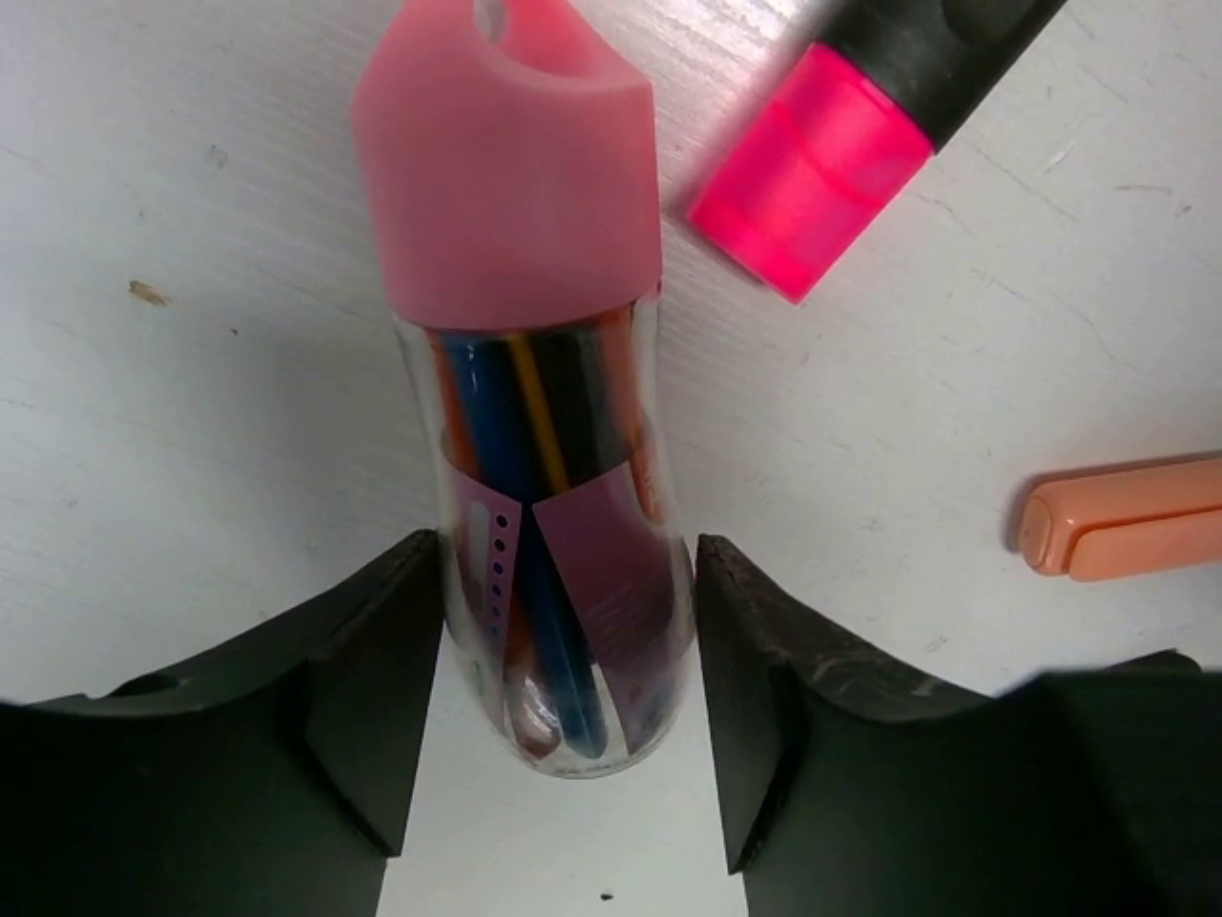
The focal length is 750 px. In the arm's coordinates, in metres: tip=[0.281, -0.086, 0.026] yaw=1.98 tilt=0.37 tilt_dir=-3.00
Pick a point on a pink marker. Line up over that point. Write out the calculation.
Pink marker: at (898, 71)
Where the gripper would land: (569, 550)
Gap right in the picture ~ 0.051 m
Gap up in the picture ~ 0.085 m
Picture right, in the arm's axes = (cos(yaw), sin(yaw)) = (cos(1.98), sin(1.98)) = (-0.398, 0.917)
Picture up, in the arm's axes = (-sin(yaw), cos(yaw)) = (-0.917, -0.398)
Move = gap right * picture right + gap up * picture up = 0.051 * (-0.398, 0.917) + 0.085 * (-0.917, -0.398) = (-0.098, 0.013) m
Target = tip + move = (0.281, -0.086) + (-0.098, 0.013) = (0.183, -0.073) m
Length of the move = sqrt((-0.098)**2 + 0.013**2) = 0.099 m
Lined up already (within 0.02 m)? 0.099 >= 0.02, so no
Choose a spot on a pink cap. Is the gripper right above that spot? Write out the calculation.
Pink cap: at (833, 148)
Where the gripper would land: (569, 550)
Gap right in the picture ~ 0.043 m
Gap up in the picture ~ 0.074 m
Picture right, in the arm's axes = (cos(yaw), sin(yaw)) = (cos(1.98), sin(1.98)) = (-0.398, 0.917)
Picture up, in the arm's axes = (-sin(yaw), cos(yaw)) = (-0.917, -0.398)
Move = gap right * picture right + gap up * picture up = 0.043 * (-0.398, 0.917) + 0.074 * (-0.917, -0.398) = (-0.085, 0.010) m
Target = tip + move = (0.281, -0.086) + (-0.085, 0.010) = (0.196, -0.076) m
Length of the move = sqrt((-0.085)**2 + 0.010**2) = 0.086 m
Lined up (within 0.02 m)? 0.086 >= 0.02, so no
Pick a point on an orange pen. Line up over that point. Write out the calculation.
Orange pen: at (1148, 520)
Where the gripper would land: (569, 550)
Gap right in the picture ~ 0.126 m
Gap up in the picture ~ -0.002 m
Picture right, in the arm's axes = (cos(yaw), sin(yaw)) = (cos(1.98), sin(1.98)) = (-0.398, 0.917)
Picture up, in the arm's axes = (-sin(yaw), cos(yaw)) = (-0.917, -0.398)
Move = gap right * picture right + gap up * picture up = 0.126 * (-0.398, 0.917) + (-0.002) * (-0.917, -0.398) = (-0.048, 0.116) m
Target = tip + move = (0.281, -0.086) + (-0.048, 0.116) = (0.233, 0.030) m
Length of the move = sqrt((-0.048)**2 + 0.116**2) = 0.126 m
Lined up already (within 0.02 m)? 0.126 >= 0.02, so no
